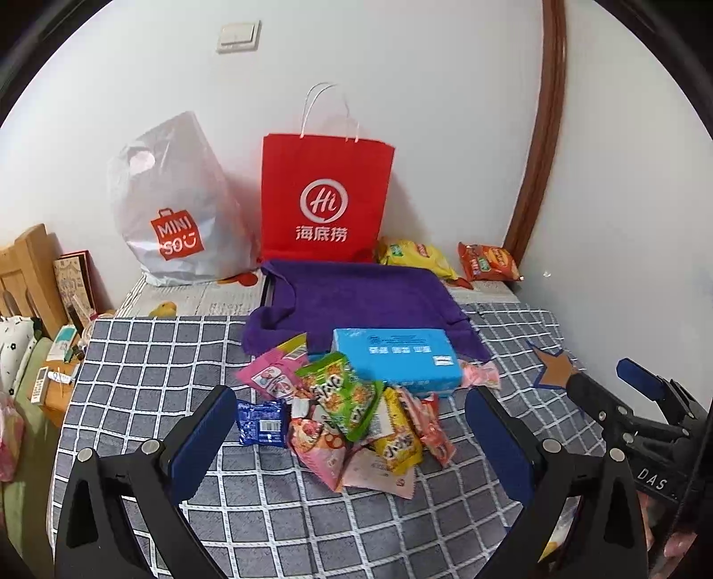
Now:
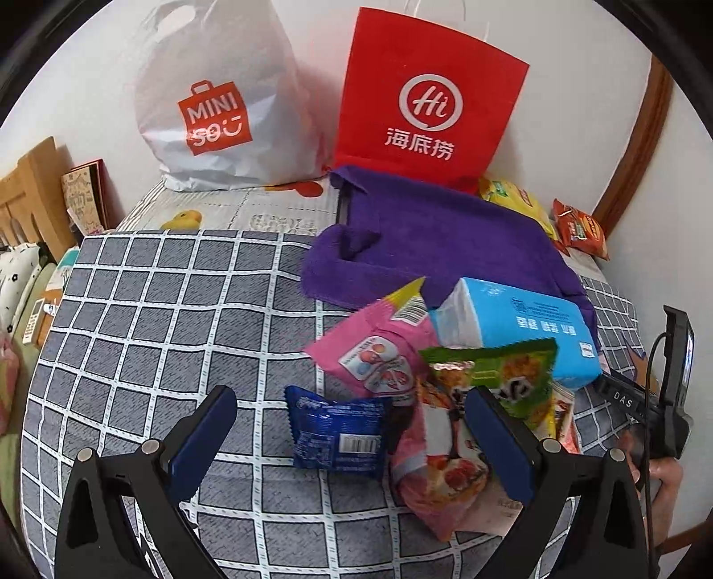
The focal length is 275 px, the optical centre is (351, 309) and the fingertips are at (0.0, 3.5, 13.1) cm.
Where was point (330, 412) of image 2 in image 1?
[253, 408]
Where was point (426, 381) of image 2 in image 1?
[301, 387]
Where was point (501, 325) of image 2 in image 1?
[358, 354]
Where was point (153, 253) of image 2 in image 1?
[148, 332]
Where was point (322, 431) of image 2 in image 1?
[249, 419]
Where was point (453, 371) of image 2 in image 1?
[308, 378]
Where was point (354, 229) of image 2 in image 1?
[273, 308]
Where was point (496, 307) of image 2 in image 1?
[354, 344]
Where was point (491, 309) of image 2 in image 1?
[351, 345]
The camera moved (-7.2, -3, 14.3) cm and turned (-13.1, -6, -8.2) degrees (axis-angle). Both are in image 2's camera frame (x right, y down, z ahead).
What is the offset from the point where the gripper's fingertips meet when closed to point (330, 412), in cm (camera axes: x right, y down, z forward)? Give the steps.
Same point in image 1: (253, 408)
Lens distortion: too large to triangulate
Depth by eye ≈ 14.7 cm
Right of the camera ≈ -1.2 cm
Down from the camera ≈ 5.8 cm
Offset = (right, down, depth) - fingertips = (-1.2, 5.8, 14.7) - (0.0, 3.5, 13.1) = (-1.2, 2.3, 1.6) cm
If I closed now, would that point be between the fingertips? no
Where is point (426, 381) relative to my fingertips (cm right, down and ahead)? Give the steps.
Same point in image 1: (301, 387)
Lens distortion: too large to triangulate
Depth by eye ≈ 14.6 cm
Right of the camera ≈ 4.2 cm
Down from the camera ≈ 4.0 cm
Offset = (right, down, depth) - fingertips = (4.2, 4.0, 14.6) - (0.0, 3.5, 13.1) = (4.2, 0.5, 1.5) cm
If I closed now, would that point be between the fingertips? maybe
